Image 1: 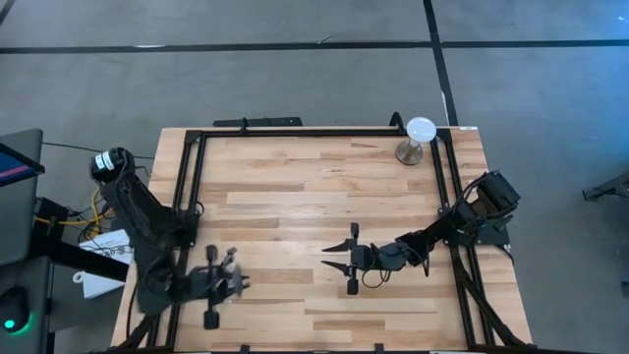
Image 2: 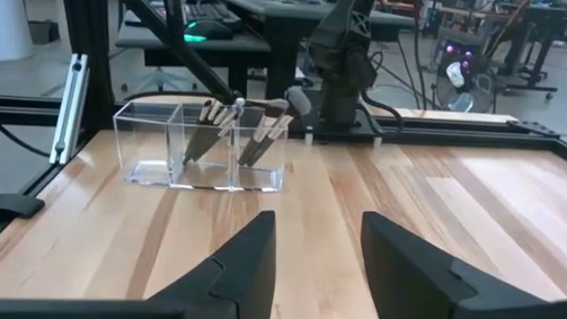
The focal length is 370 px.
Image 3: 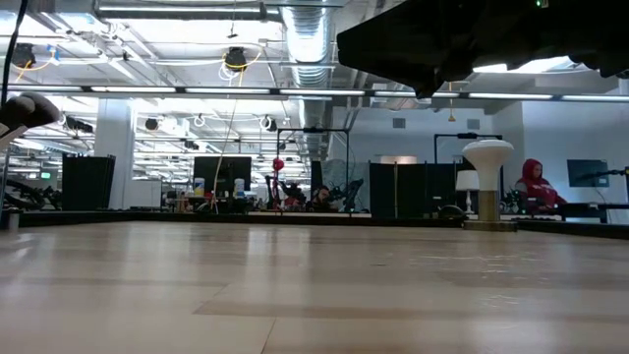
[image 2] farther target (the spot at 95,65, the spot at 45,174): the spot at 95,65
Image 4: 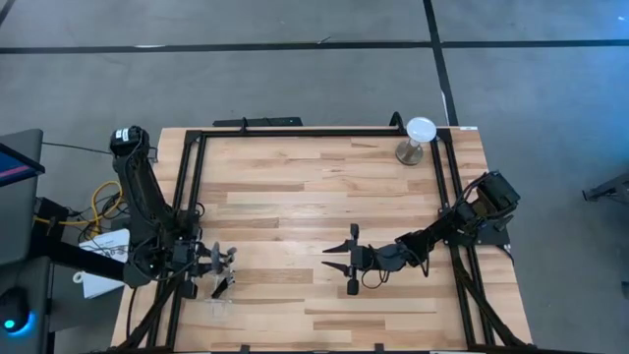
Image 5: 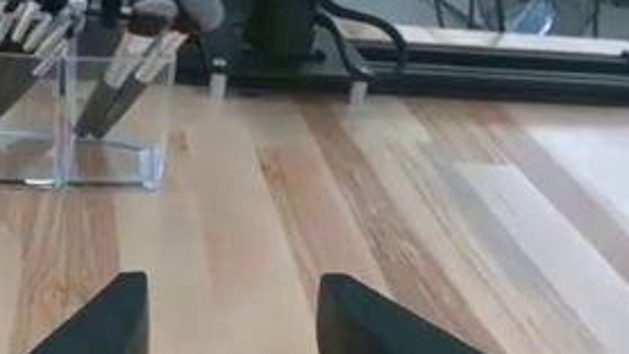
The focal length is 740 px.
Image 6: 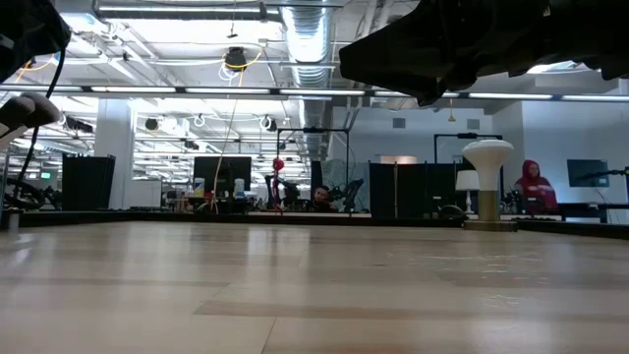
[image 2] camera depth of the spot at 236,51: 33.8 inches
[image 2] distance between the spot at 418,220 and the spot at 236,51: 24.5 inches
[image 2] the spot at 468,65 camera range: 132.8 inches
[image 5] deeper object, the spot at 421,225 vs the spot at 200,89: the spot at 200,89
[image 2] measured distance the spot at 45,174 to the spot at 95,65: 6.4 inches
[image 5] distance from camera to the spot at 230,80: 21.2 inches
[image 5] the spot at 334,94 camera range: 22.4 inches
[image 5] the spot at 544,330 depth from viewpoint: 14.4 inches
